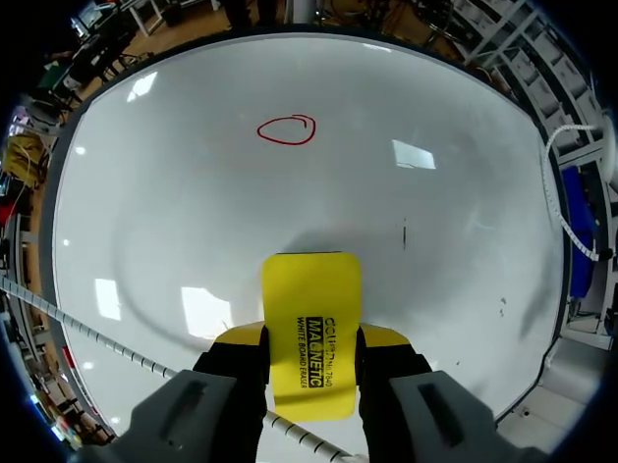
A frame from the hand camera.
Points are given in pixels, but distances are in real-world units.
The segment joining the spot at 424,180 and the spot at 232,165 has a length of 0.149 metres.
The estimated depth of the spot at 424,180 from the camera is 0.145 metres.
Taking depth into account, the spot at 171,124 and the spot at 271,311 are 0.182 metres apart.
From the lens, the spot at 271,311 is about 0.090 metres away.
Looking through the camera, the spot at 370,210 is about 0.140 metres away.
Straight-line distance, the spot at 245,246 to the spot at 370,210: 0.089 metres.
